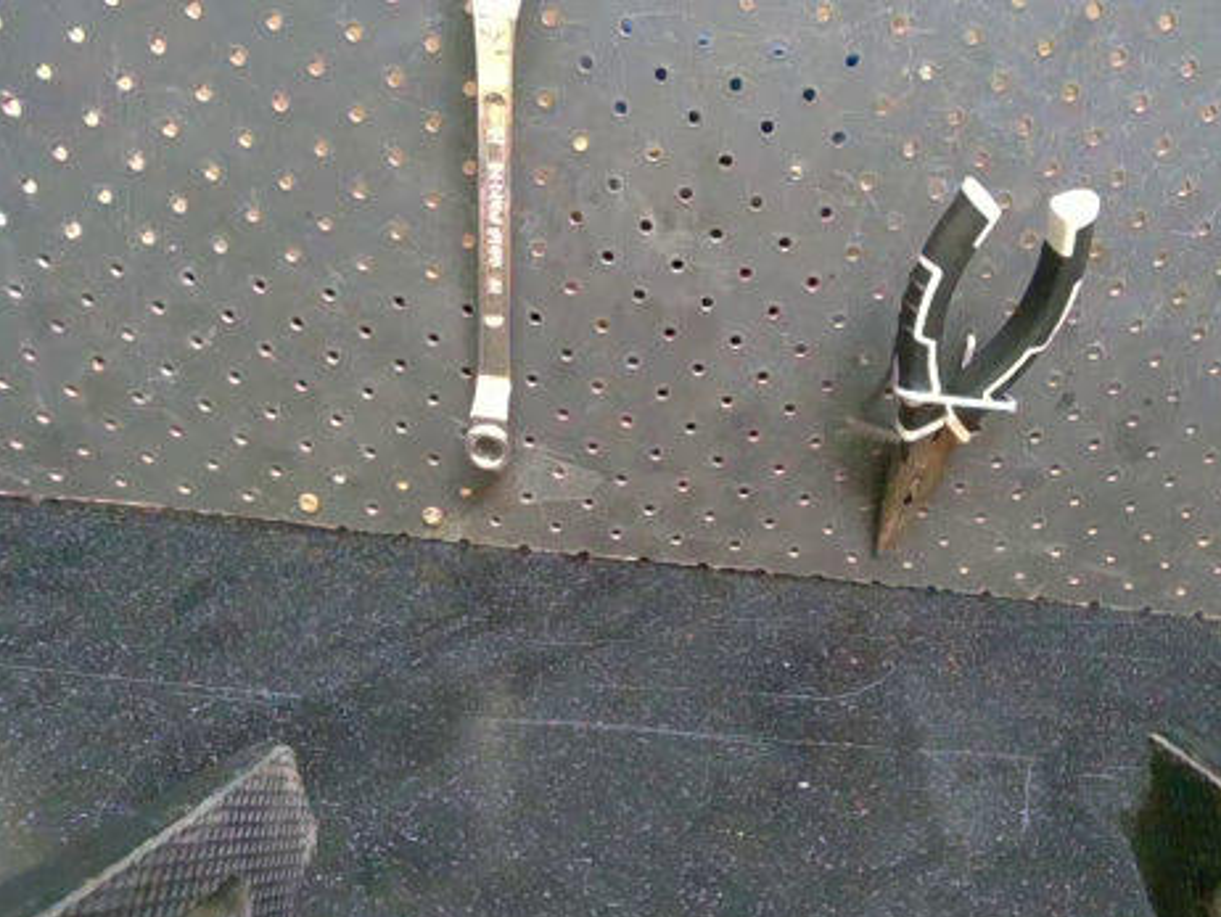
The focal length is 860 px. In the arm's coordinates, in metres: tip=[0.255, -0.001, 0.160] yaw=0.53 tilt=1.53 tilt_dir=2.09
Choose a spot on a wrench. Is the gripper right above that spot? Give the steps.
Wrench: pixel (487, 239)
Spot straight below the gripper: below the image
Offset right in the image ≈ -0.091 m
Offset up in the image ≈ 0.241 m
Image right, in the arm's axes = (cos(yaw), sin(yaw)) = (cos(0.53), sin(0.53)) = (0.863, 0.506)
Image up, in the arm's axes = (-sin(yaw), cos(yaw)) = (-0.506, 0.863)
Move = offset right × image right + offset up × image up = -0.091 × (0.863, 0.506) + 0.241 × (-0.506, 0.863) = (-0.200, 0.162) m
New position = tip + move = (0.255, -0.001) + (-0.200, 0.162) = (0.055, 0.161) m
Distance to move = √((-0.200)² + 0.162²) = 0.257 m
Lined up (within 0.02 m)? 0.257 ≥ 0.02, so no
